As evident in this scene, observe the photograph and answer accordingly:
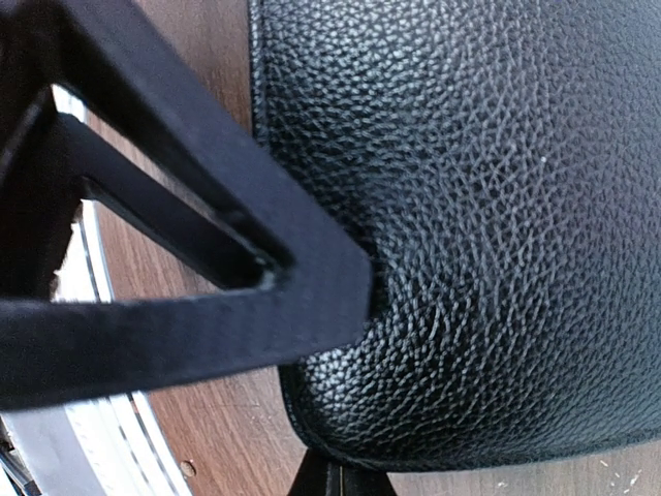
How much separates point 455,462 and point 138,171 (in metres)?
0.106

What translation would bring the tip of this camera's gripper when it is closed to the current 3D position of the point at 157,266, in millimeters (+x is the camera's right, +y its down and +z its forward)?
(-75, -46, 39)

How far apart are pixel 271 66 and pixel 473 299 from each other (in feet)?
0.263

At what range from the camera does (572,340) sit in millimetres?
65

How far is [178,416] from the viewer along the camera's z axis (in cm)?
14.0

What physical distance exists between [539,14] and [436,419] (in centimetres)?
10.1

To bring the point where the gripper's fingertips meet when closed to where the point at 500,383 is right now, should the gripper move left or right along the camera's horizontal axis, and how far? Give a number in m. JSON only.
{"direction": "right", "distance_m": 0.035}

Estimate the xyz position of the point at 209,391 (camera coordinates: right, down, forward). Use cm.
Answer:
(-5.2, 5.9, 12.9)

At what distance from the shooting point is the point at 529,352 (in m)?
0.068

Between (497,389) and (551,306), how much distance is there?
0.022 m

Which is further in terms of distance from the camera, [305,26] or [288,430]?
[288,430]

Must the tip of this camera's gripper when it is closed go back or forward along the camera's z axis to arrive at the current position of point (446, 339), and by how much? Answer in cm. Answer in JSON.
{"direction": "back", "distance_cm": 1.9}

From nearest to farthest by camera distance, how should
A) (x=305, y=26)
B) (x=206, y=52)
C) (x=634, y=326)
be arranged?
1. (x=634, y=326)
2. (x=305, y=26)
3. (x=206, y=52)

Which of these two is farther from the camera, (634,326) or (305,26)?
(305,26)

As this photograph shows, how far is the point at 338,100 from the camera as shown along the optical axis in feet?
0.267

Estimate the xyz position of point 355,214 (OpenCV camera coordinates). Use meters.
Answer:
(0.005, -0.007, 0.081)

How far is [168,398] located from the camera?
140 millimetres

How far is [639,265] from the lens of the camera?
2.42 inches

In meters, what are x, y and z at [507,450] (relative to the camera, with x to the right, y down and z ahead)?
(0.042, 0.049, 0.068)

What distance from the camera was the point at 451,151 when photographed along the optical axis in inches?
3.03

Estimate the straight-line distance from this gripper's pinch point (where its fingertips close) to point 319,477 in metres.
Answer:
0.030

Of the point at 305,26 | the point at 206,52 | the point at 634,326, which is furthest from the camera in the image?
the point at 206,52

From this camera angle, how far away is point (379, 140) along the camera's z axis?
3.12 inches

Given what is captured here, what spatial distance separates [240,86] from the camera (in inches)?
4.25

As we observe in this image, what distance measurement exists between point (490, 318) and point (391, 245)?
2.8 centimetres

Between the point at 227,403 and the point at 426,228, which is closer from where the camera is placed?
the point at 426,228

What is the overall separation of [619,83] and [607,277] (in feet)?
0.158
